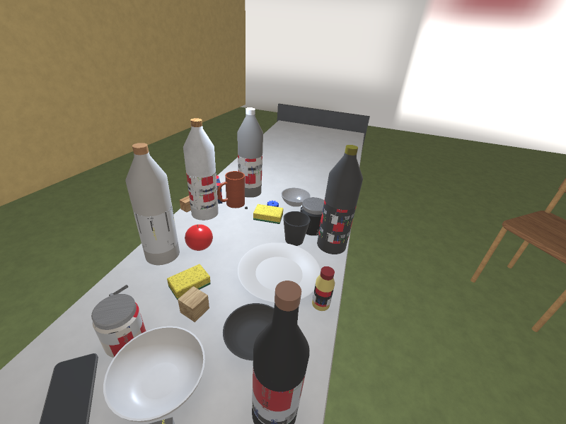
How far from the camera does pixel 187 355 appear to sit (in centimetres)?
54.8

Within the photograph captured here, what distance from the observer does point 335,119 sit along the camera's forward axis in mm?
1846

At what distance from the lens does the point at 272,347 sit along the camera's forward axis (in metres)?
0.353

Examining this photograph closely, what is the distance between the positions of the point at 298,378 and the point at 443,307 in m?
1.621

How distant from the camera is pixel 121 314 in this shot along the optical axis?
1.675 feet

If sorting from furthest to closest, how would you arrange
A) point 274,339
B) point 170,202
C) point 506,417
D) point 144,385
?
1. point 506,417
2. point 170,202
3. point 144,385
4. point 274,339

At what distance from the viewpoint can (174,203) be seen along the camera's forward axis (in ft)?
7.810

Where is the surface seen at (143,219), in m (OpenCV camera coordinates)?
(-0.327, 0.017, 0.675)

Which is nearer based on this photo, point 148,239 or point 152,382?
point 152,382

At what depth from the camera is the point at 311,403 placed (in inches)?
19.89

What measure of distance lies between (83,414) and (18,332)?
1324 mm

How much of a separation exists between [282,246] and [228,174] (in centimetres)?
33.4

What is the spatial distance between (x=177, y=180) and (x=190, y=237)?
2.116 metres

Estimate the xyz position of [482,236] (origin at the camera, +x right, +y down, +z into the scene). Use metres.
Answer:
(1.587, 0.195, 2.297)

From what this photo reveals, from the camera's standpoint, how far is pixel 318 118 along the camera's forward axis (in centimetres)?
187.1

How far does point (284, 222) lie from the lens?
82.6 cm

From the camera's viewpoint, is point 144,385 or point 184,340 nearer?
point 144,385

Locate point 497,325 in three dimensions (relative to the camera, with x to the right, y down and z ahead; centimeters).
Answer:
(118.4, 62.6, 158.9)

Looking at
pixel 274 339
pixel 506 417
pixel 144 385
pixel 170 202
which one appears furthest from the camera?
pixel 506 417

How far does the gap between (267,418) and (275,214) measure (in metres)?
0.596

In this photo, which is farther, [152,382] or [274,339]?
[152,382]

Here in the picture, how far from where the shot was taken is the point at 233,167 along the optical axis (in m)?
1.280

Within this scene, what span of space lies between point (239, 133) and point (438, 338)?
1.424m
